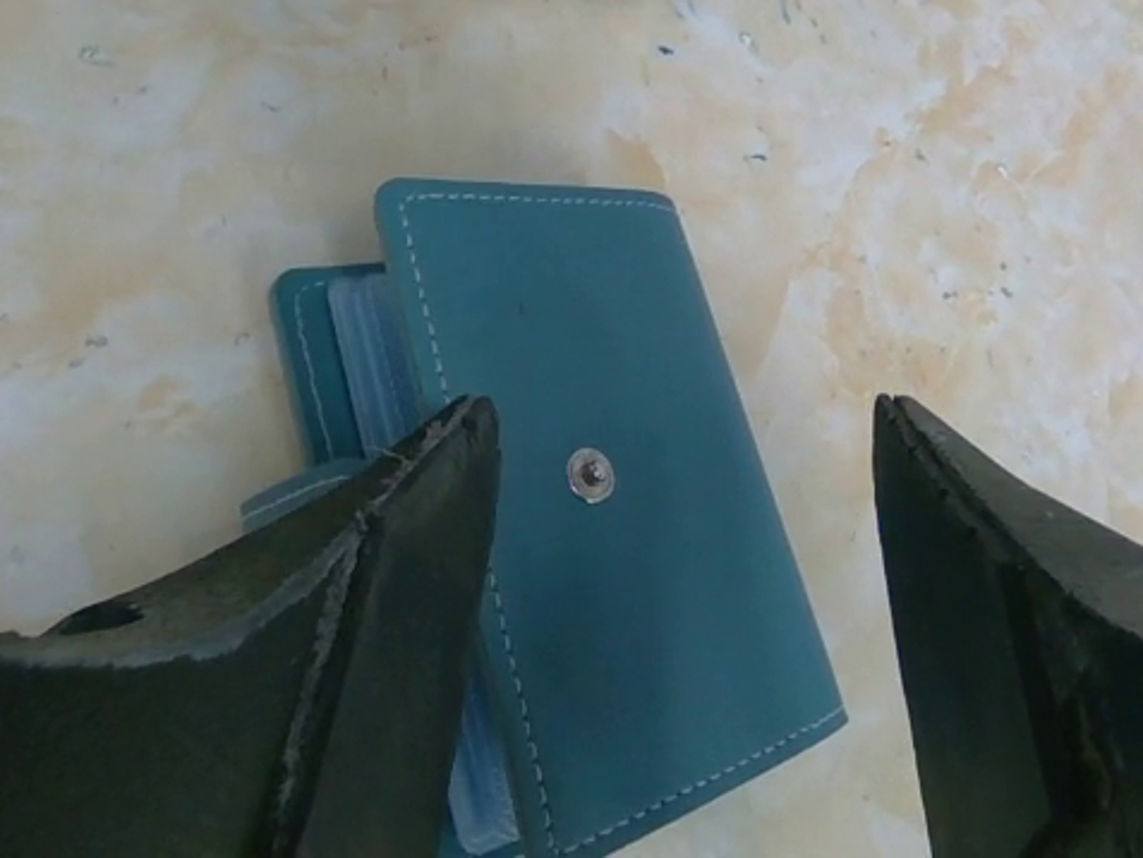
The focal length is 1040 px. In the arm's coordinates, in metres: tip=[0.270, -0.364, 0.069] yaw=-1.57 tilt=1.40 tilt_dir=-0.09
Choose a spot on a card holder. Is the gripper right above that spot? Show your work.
Card holder: at (631, 523)
Going straight down, the gripper lands at: (617, 464)
Error right in the picture ≈ 0.003 m
Error up in the picture ≈ -0.009 m
Picture right, in the arm's axes = (cos(yaw), sin(yaw)) = (cos(-1.57), sin(-1.57)) = (0.001, -1.000)
Picture up, in the arm's axes = (-sin(yaw), cos(yaw)) = (1.000, 0.001)
Move = error right × picture right + error up × picture up = 0.003 × (0.001, -1.000) + (-0.009) × (1.000, 0.001) = (-0.009, -0.003) m
Target = tip + move = (0.270, -0.364) + (-0.009, -0.003) = (0.261, -0.367) m
Distance to move = √((-0.009)² + (-0.003)²) = 0.009 m
Lined up (within 0.02 m)? 0.009 < 0.02, so yes
